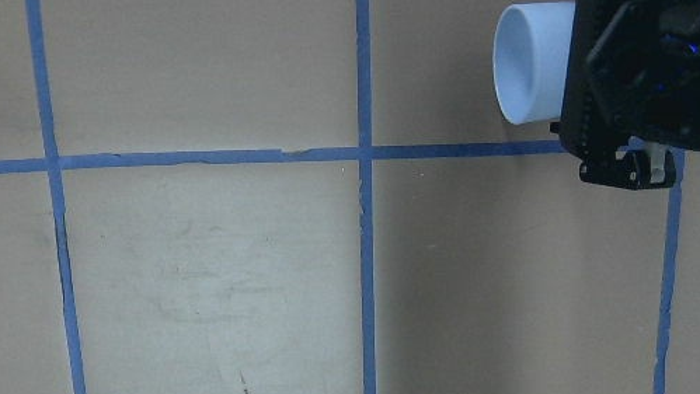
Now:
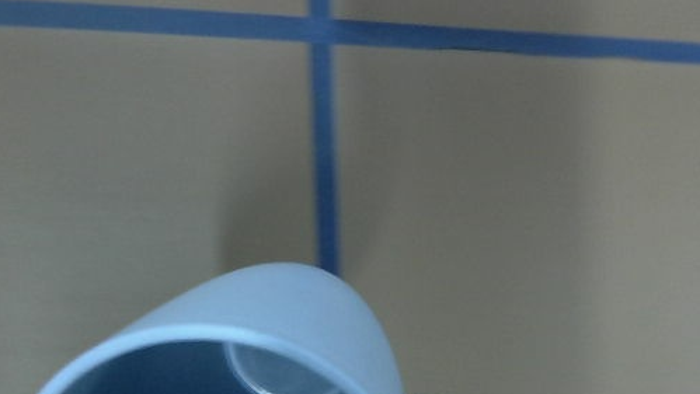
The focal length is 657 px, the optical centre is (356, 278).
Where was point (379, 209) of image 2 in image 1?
out of view
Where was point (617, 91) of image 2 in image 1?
out of view
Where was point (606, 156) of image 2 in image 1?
out of view
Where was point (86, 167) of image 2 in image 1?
out of view
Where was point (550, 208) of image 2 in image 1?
out of view
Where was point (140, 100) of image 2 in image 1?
out of view
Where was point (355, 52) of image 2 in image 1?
out of view
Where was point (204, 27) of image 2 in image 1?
out of view
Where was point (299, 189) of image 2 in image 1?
out of view
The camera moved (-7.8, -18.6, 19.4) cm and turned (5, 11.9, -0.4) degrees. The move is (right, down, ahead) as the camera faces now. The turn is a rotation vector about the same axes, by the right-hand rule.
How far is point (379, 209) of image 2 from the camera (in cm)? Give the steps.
In image 1: out of view, so can't triangulate
Depth by eye ≈ 28.0 cm
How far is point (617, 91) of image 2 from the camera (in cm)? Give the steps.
In image 1: out of view, so can't triangulate
Depth by eye ≈ 29.5 cm
